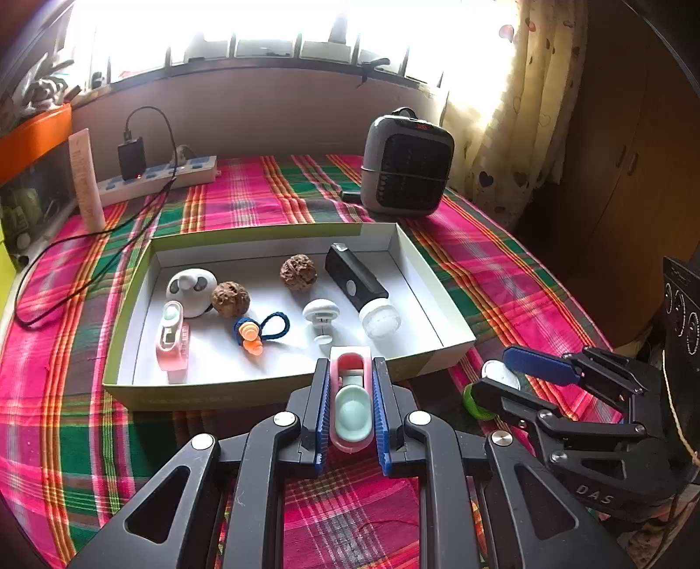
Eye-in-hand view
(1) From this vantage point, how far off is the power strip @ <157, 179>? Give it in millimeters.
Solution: 311
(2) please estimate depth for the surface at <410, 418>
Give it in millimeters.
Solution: 78
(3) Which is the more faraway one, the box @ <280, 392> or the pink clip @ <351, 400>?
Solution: box
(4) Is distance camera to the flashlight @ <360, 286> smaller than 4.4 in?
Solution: no
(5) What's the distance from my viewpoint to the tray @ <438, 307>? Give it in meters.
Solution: 0.209
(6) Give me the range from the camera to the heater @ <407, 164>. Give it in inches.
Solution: 11.6
